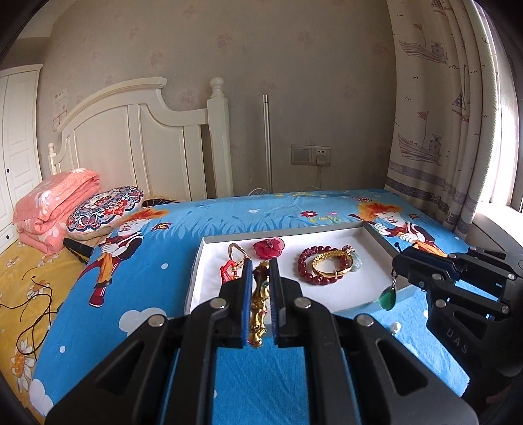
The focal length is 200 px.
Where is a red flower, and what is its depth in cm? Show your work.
Location: (269, 248)
Endpoints: (255, 252), (284, 244)
Apparent size = √((284 − 255)² + (252 − 244)²) = 30 px
Real size ≈ 4.7 cm
Depth = focal length × real size ÷ apparent size = 200 × 4.7 ÷ 30 = 31.3 cm
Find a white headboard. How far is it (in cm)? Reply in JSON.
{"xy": [122, 133], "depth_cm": 78.8}
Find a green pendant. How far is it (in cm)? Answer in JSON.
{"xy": [387, 298], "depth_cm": 15.5}
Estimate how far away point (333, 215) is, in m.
0.434
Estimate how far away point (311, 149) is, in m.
0.810
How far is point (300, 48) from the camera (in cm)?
62.3
